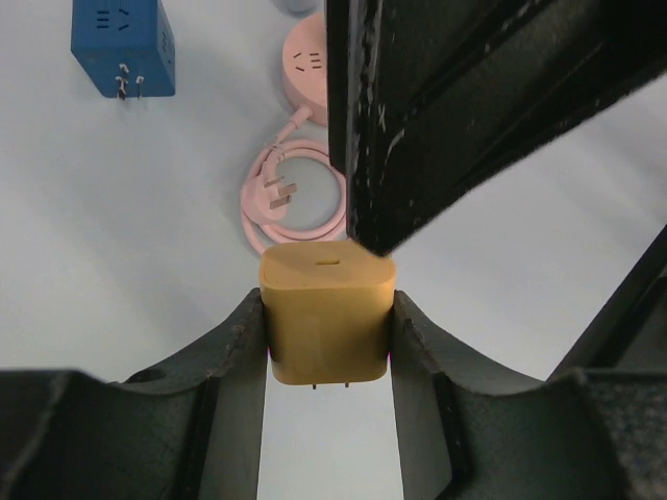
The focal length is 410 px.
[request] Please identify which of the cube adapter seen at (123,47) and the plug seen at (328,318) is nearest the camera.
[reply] the plug
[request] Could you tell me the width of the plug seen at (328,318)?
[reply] 40 mm
